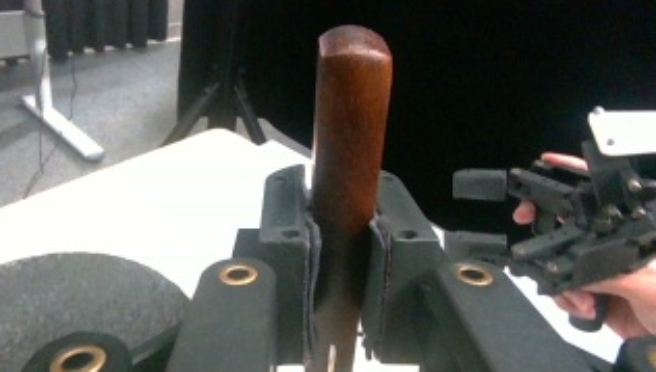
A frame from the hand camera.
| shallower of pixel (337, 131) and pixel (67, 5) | Pixel (337, 131). |
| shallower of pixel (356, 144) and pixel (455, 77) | Pixel (356, 144). |
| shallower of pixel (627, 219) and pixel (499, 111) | Pixel (627, 219). |
